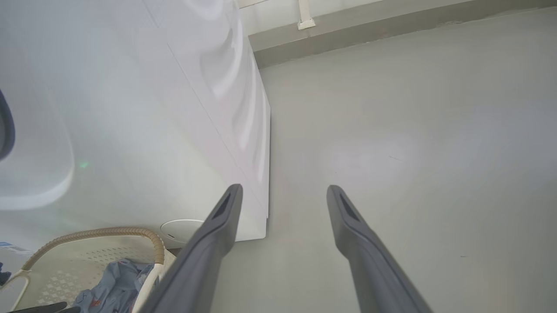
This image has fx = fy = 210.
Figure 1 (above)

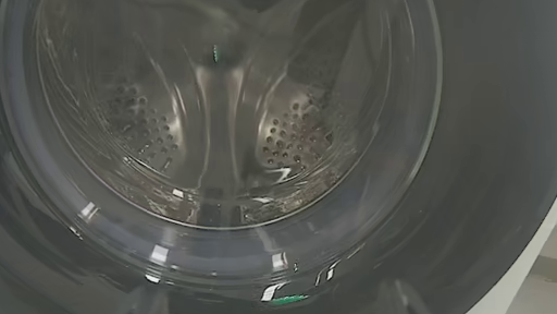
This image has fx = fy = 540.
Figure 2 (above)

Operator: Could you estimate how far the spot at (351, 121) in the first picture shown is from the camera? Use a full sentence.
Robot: The distance between the lens and the spot at (351, 121) in the first picture shown is 546 millimeters.
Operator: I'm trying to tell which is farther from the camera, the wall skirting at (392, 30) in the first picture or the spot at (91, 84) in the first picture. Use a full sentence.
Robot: As for the wall skirting at (392, 30) in the first picture and the spot at (91, 84) in the first picture, the farther away is the wall skirting at (392, 30) in the first picture.
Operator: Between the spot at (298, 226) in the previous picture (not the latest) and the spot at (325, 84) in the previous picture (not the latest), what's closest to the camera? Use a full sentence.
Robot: Comparing the spot at (298, 226) in the previous picture (not the latest) with the spot at (325, 84) in the previous picture (not the latest), the nearer to the camera is the spot at (298, 226) in the previous picture (not the latest).
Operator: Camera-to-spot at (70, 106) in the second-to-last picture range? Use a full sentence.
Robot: From where the picture was taken, the spot at (70, 106) in the second-to-last picture is about 164 millimeters away.
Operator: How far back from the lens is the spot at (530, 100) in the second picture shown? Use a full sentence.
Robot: From the lens, the spot at (530, 100) in the second picture shown is about 343 millimeters away.
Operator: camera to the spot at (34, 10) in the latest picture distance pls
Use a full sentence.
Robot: From the lens, the spot at (34, 10) in the latest picture is about 344 millimeters away.
